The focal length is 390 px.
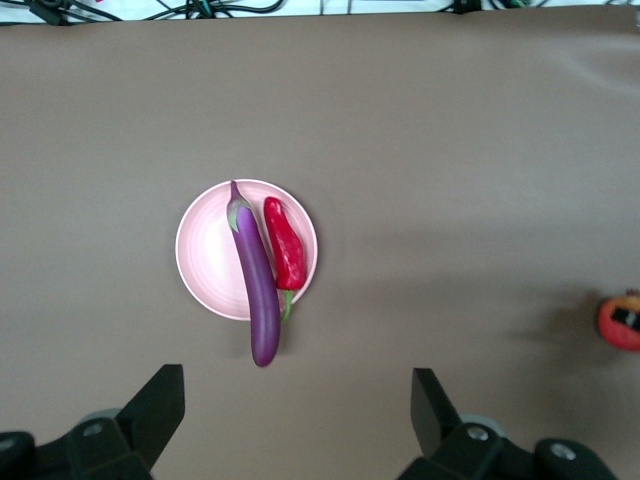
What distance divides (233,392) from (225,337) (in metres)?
0.084

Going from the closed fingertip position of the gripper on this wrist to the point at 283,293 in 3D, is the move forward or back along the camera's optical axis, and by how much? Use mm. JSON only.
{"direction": "forward", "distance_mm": 394}

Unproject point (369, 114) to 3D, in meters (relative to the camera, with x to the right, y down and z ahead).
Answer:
(0.067, -0.189, 0.563)

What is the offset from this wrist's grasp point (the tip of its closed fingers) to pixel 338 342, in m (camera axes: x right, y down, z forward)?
(0.033, 0.084, 0.414)

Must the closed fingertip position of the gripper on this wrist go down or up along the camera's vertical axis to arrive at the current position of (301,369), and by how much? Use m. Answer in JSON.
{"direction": "down", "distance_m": 0.125}

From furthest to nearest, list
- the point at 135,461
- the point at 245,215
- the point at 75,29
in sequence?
the point at 75,29 > the point at 245,215 > the point at 135,461

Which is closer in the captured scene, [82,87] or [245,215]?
[245,215]

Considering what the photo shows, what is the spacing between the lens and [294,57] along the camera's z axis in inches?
21.97

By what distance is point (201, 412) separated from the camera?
57.9cm

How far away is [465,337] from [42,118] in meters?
0.699

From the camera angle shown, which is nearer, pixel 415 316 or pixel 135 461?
pixel 135 461

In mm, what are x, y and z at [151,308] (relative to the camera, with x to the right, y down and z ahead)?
(-254, 95, 571)

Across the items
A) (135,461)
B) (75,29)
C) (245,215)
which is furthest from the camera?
(75,29)

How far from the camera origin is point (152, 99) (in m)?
0.557

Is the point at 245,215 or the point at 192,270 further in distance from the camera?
the point at 192,270

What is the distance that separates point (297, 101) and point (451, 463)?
542mm

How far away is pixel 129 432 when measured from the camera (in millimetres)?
112

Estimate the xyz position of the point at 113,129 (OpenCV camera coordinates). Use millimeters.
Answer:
(-304, -167, 557)

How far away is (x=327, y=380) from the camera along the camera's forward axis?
1.905 feet

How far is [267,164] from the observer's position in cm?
56.5

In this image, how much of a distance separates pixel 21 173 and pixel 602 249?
0.865 m

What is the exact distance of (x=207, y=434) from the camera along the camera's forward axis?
0.581m

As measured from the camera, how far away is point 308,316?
1.890ft

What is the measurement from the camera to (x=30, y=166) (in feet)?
1.827

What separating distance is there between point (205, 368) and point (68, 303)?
223 millimetres

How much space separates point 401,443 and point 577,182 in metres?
0.473

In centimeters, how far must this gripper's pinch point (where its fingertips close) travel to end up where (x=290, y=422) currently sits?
46.8
